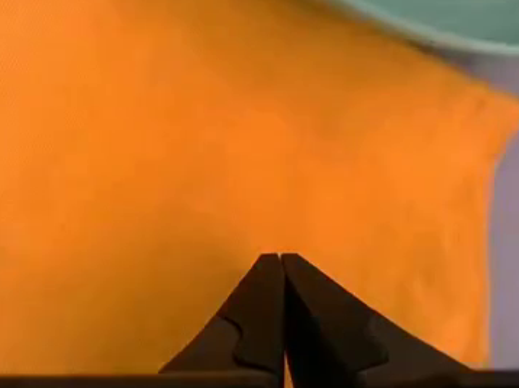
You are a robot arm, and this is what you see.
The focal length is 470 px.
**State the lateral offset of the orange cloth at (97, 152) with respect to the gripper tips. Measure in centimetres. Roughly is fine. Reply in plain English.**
I'd say 4 centimetres to the left.

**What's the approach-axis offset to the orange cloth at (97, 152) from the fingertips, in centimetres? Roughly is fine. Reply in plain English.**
1 centimetre along the approach axis.

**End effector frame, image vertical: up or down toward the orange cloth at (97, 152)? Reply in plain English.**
It has to go up to point at the orange cloth at (97, 152).

